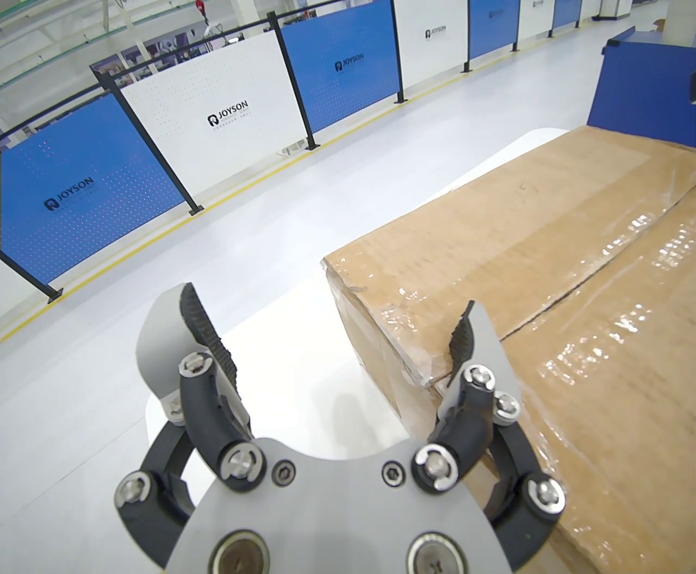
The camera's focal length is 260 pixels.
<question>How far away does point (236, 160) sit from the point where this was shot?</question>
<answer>Roughly 235.2cm.</answer>
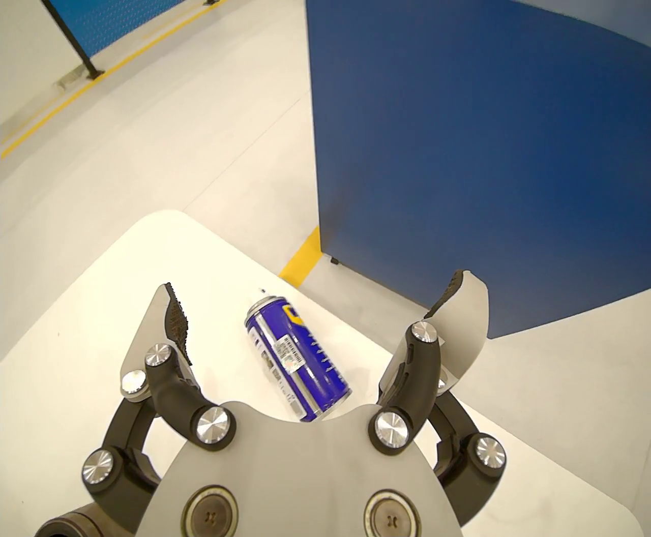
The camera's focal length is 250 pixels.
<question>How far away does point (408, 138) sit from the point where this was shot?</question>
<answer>Roughly 36.7cm.</answer>
